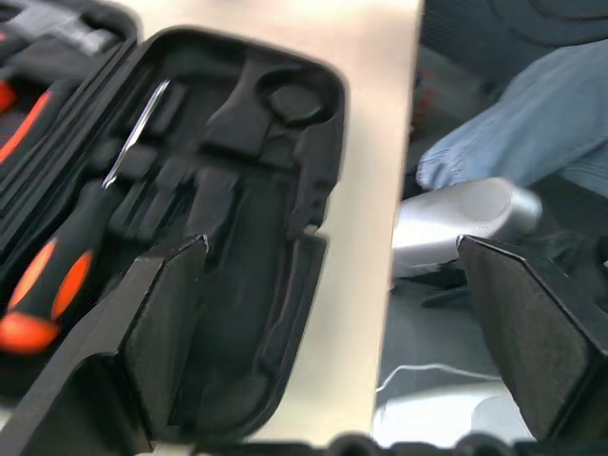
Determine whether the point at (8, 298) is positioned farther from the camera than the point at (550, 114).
no

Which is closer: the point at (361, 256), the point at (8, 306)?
Pretty sure it's the point at (8, 306).

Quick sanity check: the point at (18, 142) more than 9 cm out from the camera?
yes

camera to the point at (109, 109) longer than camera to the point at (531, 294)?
yes

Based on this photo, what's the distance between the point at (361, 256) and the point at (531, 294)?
I'd say 15.2 cm.

